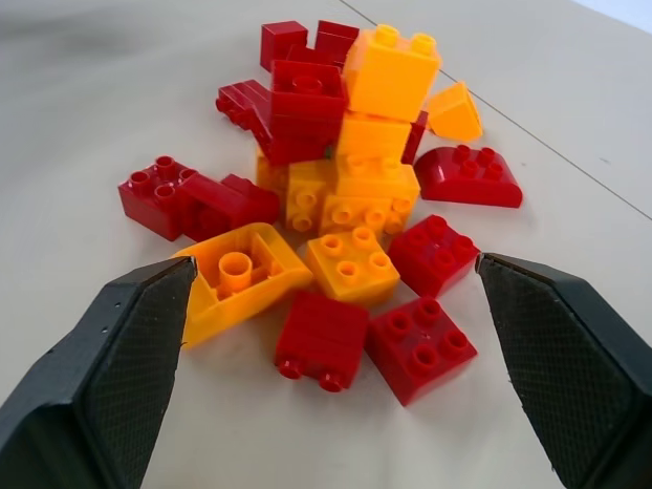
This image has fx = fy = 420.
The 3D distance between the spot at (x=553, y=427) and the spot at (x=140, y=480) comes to 7.3 centimetres.
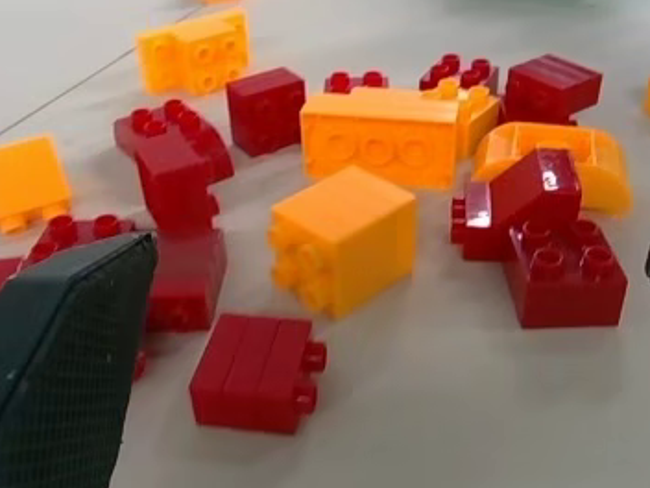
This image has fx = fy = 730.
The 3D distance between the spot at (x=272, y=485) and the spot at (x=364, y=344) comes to 5.7 centimetres.
